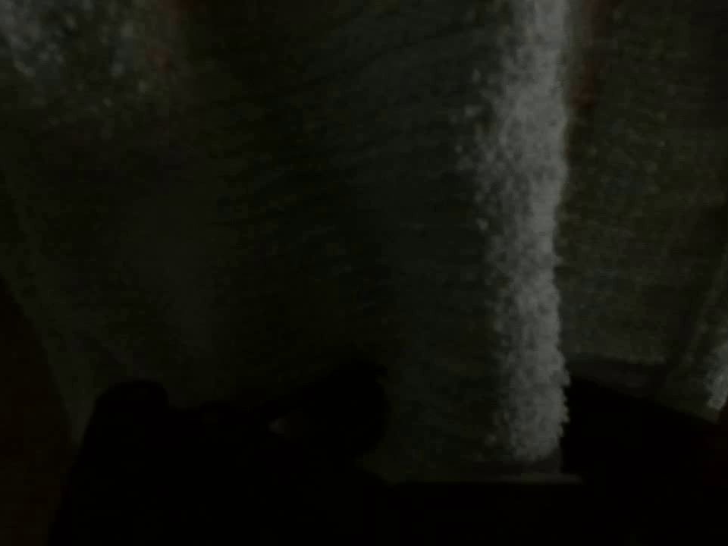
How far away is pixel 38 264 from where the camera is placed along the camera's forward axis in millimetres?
126

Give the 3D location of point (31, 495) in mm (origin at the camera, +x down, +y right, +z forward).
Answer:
(68, -102, 165)

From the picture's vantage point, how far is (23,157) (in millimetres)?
115

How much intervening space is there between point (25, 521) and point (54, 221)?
0.355ft

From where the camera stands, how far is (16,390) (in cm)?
14.8

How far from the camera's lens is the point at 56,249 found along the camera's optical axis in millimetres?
125

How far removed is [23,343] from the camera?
0.467 ft

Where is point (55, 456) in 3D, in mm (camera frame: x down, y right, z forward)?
(54, -91, 158)

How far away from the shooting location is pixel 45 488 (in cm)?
16.4

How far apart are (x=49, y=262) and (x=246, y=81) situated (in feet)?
0.206

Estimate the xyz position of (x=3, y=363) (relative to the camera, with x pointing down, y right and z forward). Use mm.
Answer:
(25, -98, 145)

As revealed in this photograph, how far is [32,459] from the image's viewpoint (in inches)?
6.25

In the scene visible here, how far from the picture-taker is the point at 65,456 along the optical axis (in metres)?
0.159

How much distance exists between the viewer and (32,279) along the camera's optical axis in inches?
5.01
